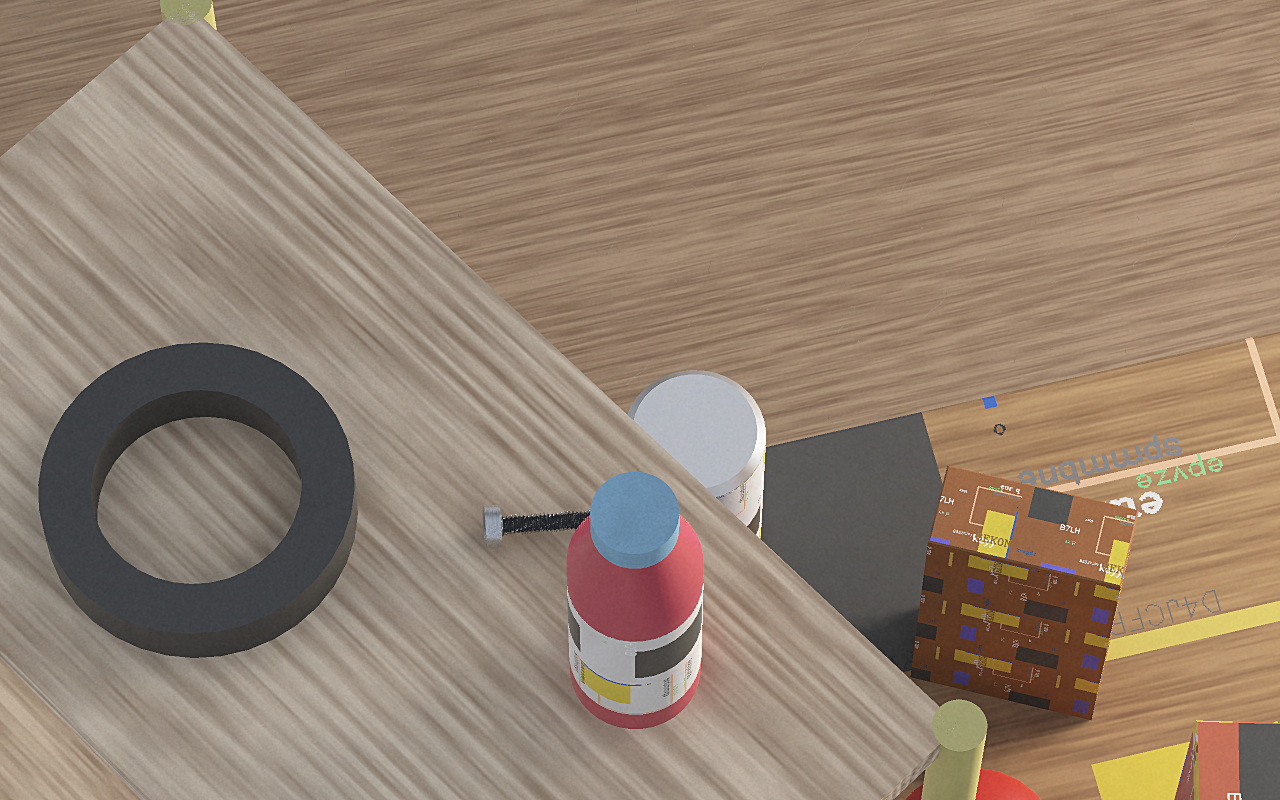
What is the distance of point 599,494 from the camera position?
5.807ft

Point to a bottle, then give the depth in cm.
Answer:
(635, 604), 179.0 cm

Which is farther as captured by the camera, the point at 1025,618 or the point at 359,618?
the point at 1025,618

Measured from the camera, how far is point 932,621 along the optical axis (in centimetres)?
245.0

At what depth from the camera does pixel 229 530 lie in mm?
1921

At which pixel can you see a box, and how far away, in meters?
[1021,591], 2.391 meters

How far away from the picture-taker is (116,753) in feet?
6.19

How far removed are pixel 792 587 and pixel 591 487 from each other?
8.3 centimetres

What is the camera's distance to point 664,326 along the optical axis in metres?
3.30

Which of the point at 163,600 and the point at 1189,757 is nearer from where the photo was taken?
the point at 163,600

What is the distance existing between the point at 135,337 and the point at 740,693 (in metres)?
0.26

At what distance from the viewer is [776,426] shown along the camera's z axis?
3.27 metres

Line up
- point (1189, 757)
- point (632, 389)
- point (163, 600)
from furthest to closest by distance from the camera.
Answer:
point (632, 389)
point (1189, 757)
point (163, 600)

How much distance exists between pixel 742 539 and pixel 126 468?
22.7 cm

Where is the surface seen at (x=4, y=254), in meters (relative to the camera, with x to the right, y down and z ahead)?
(-0.237, -0.054, 1.966)

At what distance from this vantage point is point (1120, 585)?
2.36m

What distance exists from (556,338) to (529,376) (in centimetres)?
135.2

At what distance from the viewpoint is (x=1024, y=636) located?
2438 mm

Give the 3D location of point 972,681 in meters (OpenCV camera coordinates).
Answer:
(0.158, 0.134, 2.506)
